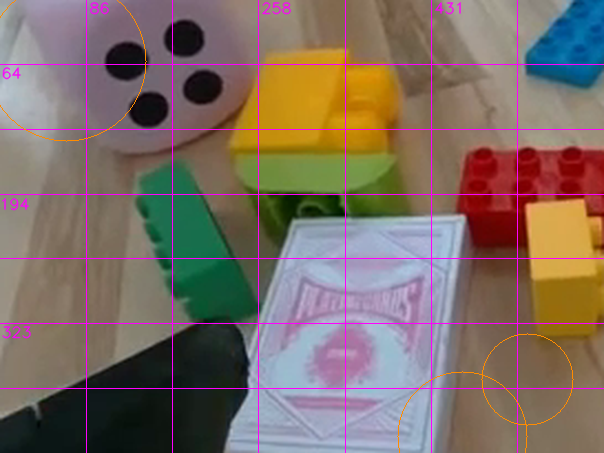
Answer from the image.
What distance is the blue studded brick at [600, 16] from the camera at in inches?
12.4 inches
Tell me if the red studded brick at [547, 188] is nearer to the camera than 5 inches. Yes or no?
no
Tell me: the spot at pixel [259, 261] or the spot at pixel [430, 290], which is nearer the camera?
the spot at pixel [430, 290]
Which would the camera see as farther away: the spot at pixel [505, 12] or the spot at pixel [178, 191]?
the spot at pixel [505, 12]
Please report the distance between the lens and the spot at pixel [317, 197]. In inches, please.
10.6 inches
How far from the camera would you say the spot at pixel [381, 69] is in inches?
12.2 inches
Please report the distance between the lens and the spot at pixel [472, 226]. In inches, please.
10.0 inches
